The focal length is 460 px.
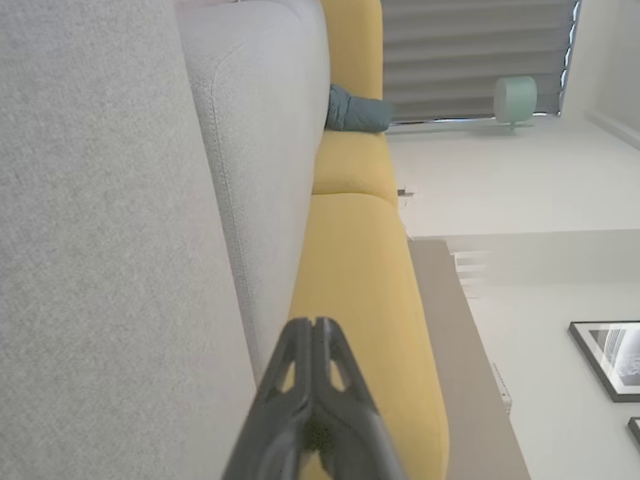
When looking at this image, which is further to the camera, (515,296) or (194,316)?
(515,296)

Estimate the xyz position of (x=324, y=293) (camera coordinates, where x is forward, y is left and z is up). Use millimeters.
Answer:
(1157, -11, -134)

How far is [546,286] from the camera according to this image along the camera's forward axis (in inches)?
85.23

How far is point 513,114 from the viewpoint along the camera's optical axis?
3.183 meters

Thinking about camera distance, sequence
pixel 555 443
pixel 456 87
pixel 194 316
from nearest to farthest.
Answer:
pixel 194 316
pixel 555 443
pixel 456 87

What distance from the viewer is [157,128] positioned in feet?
1.000

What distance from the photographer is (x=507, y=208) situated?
2.302 metres

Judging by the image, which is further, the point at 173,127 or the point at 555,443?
the point at 555,443

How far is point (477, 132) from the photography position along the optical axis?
11.560 feet

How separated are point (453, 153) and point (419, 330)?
2.284m

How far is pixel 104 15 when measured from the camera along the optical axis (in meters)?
0.250

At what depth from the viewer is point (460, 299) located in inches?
65.32

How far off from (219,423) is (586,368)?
172.1 centimetres

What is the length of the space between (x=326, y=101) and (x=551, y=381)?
155.5cm

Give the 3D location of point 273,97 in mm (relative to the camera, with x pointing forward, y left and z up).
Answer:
(838, 82, 247)

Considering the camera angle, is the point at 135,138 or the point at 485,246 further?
the point at 485,246

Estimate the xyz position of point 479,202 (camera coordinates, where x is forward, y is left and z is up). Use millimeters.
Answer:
(2391, -808, 188)

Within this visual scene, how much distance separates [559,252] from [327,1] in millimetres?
1813

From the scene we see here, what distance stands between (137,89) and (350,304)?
2.898 ft

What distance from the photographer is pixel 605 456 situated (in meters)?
1.332

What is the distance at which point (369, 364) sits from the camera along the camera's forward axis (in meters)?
0.911

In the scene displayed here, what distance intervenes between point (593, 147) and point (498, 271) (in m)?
1.518

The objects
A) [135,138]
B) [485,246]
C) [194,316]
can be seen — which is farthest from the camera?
[485,246]
